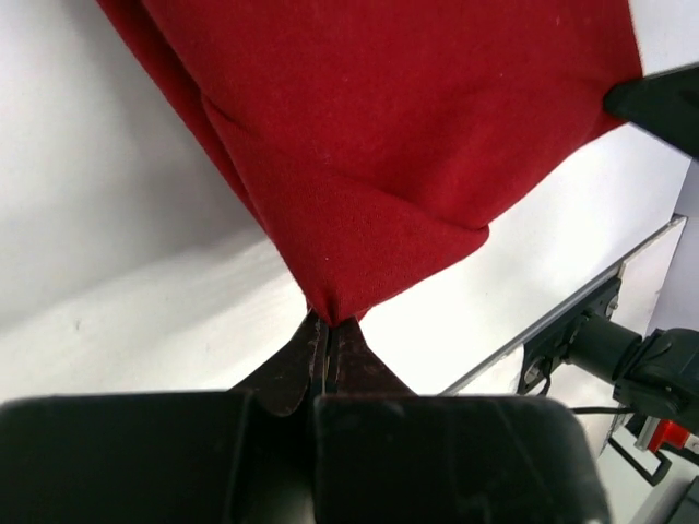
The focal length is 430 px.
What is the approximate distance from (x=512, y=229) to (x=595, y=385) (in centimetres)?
46.2

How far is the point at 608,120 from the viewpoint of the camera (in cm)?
24.2

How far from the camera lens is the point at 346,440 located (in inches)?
1.27

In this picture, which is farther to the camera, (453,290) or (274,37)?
(453,290)

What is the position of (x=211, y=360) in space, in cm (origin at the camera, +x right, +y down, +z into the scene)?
(-6.6, 4.3, 19.9)

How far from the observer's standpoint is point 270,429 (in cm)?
4.3

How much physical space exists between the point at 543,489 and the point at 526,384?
1.548ft

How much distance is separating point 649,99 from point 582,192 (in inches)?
6.33

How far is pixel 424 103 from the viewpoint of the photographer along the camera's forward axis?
0.189m

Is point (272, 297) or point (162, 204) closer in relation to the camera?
point (162, 204)

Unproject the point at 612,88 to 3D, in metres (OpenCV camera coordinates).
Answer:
(0.143, -0.099, 0.233)

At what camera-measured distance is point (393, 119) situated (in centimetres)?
18.4

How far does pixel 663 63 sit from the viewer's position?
14.87 inches

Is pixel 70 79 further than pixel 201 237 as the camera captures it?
No

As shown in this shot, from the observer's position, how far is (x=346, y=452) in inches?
1.25

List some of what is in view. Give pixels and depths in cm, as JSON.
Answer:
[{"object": "cloth", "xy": [371, 142], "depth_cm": 18.2}]

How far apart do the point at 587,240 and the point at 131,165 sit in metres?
0.419

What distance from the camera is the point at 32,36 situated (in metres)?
0.119
